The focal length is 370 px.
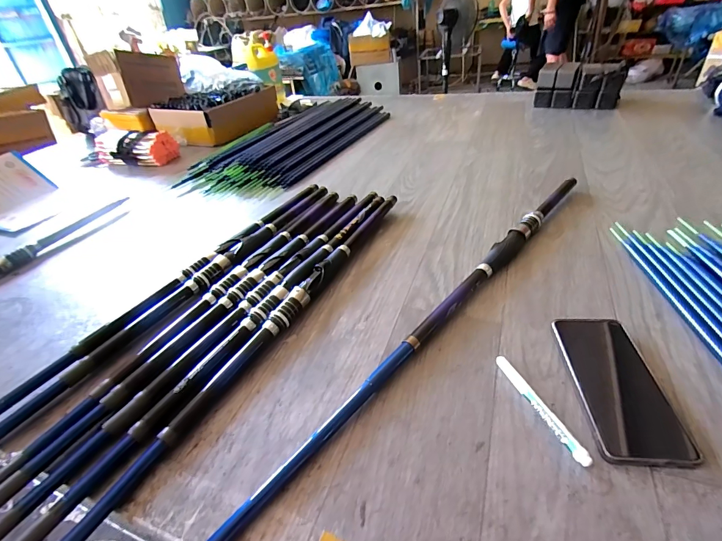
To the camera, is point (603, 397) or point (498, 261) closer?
point (603, 397)

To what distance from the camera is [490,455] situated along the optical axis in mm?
325

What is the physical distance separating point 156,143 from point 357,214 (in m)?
0.748

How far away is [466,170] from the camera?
2.665 feet

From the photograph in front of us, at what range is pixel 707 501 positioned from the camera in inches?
11.08

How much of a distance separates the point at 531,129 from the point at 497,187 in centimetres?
38.8

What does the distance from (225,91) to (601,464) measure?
1340 mm

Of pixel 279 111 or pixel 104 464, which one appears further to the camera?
pixel 279 111

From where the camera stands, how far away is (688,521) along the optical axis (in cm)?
27.4

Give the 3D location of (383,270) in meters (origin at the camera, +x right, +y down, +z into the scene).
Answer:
(0.034, 0.000, 0.548)

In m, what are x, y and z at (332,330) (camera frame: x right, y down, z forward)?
(-0.037, 0.077, 0.470)

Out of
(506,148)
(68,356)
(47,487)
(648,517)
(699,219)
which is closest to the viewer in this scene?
(648,517)

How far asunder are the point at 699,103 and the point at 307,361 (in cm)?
132.4

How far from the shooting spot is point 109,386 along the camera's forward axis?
1.322ft

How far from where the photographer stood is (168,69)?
128.9 centimetres

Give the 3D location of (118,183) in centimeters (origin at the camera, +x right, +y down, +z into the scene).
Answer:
(-66.3, -23.8, 100.1)

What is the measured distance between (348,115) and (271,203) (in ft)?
1.718

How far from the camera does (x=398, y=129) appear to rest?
3.618ft

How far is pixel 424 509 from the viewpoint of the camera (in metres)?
0.296

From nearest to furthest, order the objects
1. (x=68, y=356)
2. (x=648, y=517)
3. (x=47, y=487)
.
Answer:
(x=648, y=517)
(x=47, y=487)
(x=68, y=356)

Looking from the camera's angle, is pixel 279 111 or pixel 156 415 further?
pixel 279 111

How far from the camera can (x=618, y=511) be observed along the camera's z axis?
0.283 m

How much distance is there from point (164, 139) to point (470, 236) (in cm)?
94.3
